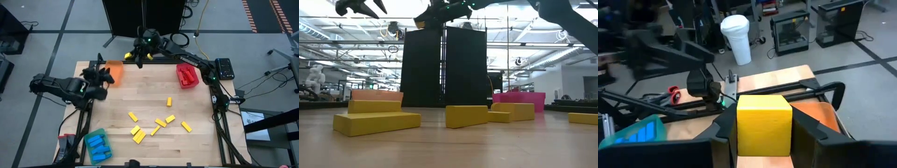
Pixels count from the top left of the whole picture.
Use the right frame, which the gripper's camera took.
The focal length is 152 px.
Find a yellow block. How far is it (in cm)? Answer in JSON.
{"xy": [764, 123], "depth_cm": 8.0}
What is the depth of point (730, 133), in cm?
6.7
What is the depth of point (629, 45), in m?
0.162
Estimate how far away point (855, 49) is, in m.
1.969
